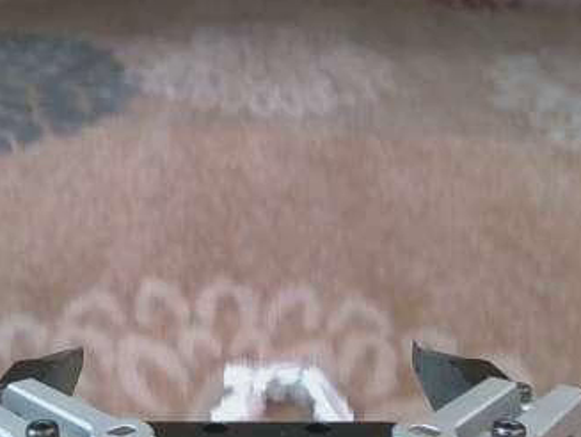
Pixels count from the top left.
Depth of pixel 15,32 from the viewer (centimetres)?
Estimated at 87.6 cm.
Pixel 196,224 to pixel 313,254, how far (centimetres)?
The distance is about 9.0 cm.
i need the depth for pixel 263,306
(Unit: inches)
Depth: 17.4 in.
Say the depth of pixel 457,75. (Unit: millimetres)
Roughly 859 mm.
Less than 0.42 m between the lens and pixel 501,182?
No
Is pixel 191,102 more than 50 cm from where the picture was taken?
Yes
